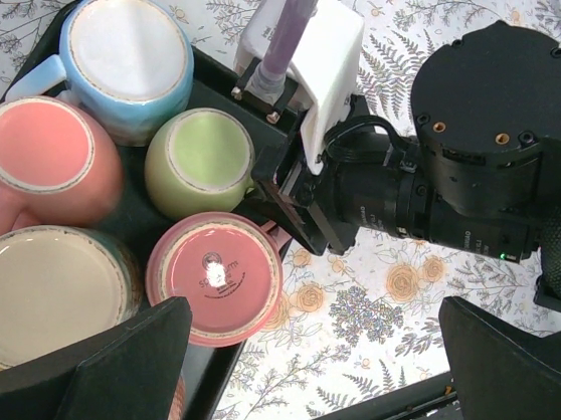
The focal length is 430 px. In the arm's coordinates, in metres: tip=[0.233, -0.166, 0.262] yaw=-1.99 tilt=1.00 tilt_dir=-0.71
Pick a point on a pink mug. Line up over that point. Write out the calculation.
Pink mug: pixel (213, 265)
Where the gripper would land: (232, 287)
Gap right in the image: about -0.011 m
Gap up in the image: about 0.013 m
Image right, in the arm's axes = (cos(yaw), sin(yaw)) = (cos(-1.99), sin(-1.99)) = (-0.407, -0.913)
Image up, in the arm's axes = (-sin(yaw), cos(yaw)) = (0.913, -0.407)
Move = gap right * image right + gap up * image up = -0.011 * (-0.407, -0.913) + 0.013 * (0.913, -0.407) = (0.016, 0.005) m
Goal = tip + move = (0.233, -0.166) + (0.016, 0.005) = (0.249, -0.161) m
Length of the move = sqrt(0.016^2 + 0.005^2) = 0.017 m
Lined up before moving (within 0.02 m)? 0.017 < 0.02, so yes
